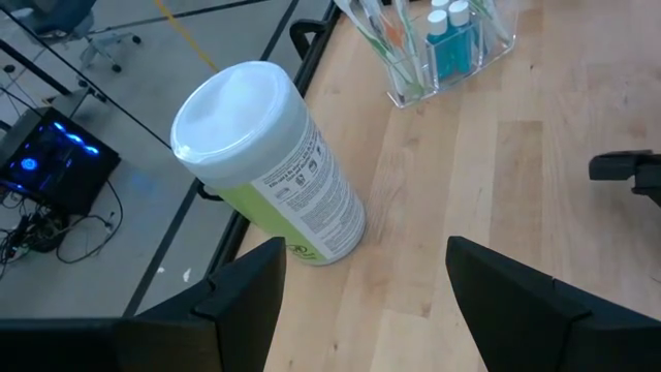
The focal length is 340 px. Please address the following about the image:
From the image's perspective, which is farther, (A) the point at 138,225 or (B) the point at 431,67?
(A) the point at 138,225

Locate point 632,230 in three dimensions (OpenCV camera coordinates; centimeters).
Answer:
(27.1, 3.7, 29.9)

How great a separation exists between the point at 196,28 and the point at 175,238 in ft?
6.551

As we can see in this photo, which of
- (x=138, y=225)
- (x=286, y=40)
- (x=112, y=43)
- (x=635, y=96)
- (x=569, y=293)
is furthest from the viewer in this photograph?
(x=112, y=43)

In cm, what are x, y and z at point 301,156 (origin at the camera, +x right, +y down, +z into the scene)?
(-2.5, -2.5, 25.6)

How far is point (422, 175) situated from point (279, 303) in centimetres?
33.4

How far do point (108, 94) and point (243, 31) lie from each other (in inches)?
50.45

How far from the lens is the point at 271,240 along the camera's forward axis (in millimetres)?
103

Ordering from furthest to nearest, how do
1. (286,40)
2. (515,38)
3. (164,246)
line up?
(286,40) → (164,246) → (515,38)

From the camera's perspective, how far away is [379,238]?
0.381 m

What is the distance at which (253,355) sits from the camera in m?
0.078

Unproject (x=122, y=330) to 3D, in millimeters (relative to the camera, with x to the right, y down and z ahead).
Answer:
(-24, 16, 37)

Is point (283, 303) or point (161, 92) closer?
point (283, 303)

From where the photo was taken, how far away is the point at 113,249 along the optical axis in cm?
177.8

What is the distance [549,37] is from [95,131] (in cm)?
294.7

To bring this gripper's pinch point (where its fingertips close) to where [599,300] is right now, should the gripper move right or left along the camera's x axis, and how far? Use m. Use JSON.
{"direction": "right", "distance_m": 0.042}

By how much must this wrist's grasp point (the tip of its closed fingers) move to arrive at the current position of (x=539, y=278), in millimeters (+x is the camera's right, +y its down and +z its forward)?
(36, 1, -35)

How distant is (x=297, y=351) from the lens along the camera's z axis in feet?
1.134

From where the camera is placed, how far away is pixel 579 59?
41.2cm

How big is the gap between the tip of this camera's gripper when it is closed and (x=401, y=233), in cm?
27.5

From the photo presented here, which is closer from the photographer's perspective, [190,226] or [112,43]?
[190,226]

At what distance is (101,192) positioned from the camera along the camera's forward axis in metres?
2.083

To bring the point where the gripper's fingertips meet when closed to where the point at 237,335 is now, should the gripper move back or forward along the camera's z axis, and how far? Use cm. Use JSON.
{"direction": "back", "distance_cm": 4.1}

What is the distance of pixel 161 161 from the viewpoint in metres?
2.031

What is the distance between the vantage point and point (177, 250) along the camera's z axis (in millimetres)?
1611

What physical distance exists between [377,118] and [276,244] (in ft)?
1.329

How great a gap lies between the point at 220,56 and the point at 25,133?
1.248 meters
